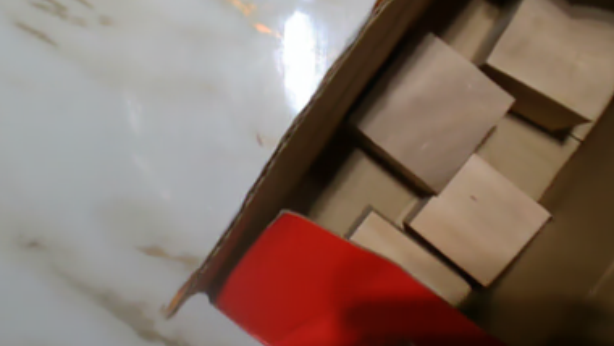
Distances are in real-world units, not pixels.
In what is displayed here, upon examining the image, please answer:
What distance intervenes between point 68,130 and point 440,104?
21.7 cm

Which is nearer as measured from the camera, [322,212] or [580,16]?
[580,16]

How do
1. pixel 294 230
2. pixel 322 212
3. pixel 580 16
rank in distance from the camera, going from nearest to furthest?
pixel 294 230 < pixel 580 16 < pixel 322 212

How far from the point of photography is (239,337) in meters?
0.43

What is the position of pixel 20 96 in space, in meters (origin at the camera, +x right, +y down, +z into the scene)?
(-0.170, -0.046, 0.427)

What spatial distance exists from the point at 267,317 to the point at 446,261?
15.1cm

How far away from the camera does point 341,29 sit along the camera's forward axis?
1.390 feet

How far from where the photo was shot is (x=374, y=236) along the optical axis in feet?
1.18

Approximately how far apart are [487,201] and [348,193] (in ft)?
0.27

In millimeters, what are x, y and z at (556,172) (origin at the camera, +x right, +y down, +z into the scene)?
(139, 0, 416)

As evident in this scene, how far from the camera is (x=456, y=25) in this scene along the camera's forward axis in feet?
1.36

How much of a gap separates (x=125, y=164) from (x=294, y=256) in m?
0.21

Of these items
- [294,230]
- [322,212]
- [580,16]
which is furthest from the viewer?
[322,212]

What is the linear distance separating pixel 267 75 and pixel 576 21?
0.543ft

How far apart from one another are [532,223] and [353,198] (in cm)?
10.0

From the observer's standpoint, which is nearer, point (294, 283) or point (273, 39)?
point (294, 283)

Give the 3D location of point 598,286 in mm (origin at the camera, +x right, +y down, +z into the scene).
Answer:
(111, 43, 285)

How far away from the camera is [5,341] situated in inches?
16.99

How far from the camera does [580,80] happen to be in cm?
35.5

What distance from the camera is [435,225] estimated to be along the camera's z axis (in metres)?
0.37

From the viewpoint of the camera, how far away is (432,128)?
36.0 cm

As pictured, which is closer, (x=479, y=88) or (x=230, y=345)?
(x=479, y=88)

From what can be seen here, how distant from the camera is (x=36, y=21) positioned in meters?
0.43
